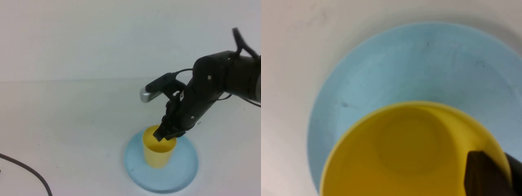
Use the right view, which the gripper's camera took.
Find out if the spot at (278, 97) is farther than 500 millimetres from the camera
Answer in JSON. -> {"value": false}
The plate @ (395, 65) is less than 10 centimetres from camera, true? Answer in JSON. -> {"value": false}
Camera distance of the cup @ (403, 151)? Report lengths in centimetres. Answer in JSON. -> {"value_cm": 21}
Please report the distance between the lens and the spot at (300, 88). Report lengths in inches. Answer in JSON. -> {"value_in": 9}
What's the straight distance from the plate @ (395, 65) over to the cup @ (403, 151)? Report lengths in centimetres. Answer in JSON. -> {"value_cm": 7}
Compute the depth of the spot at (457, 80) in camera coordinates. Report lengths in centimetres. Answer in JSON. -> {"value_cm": 21}
